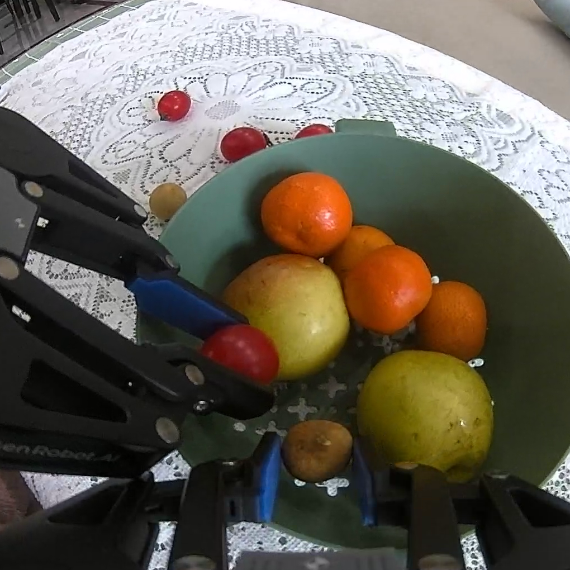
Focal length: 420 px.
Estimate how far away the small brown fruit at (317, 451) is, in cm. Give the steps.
True size ≈ 2.4 cm
Edge pixels: (317, 419), (317, 483)
Apparent size = 483 - 419 = 64 px
Distance = focal length * true size / apparent size = 420 * 2.4 / 64 = 15.8 cm
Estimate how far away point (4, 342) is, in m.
0.066
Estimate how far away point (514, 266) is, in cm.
19.8
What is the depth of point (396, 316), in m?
0.191
